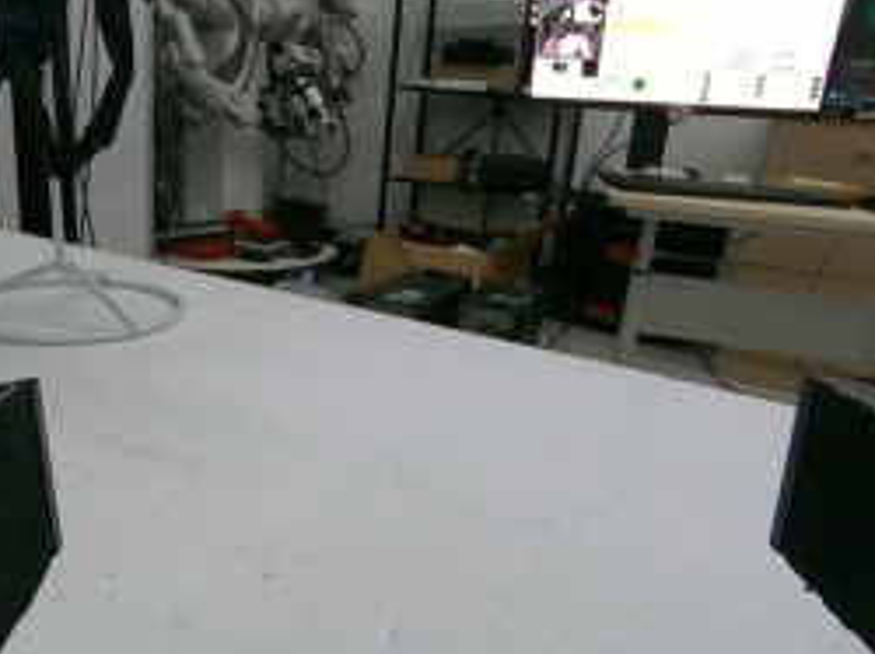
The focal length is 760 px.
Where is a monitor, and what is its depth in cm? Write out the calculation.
Location: (659, 33)
Edges: (526, 36), (834, 36)
Size in pixels = 834 - 526 = 308 px
True size ≈ 58.9 cm
Distance from the camera = focal length · true size / size in pixels = 760 · 58.9 / 308 = 145.3 cm
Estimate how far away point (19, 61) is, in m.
0.326
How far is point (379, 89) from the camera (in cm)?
331.2
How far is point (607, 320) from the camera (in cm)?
276.5
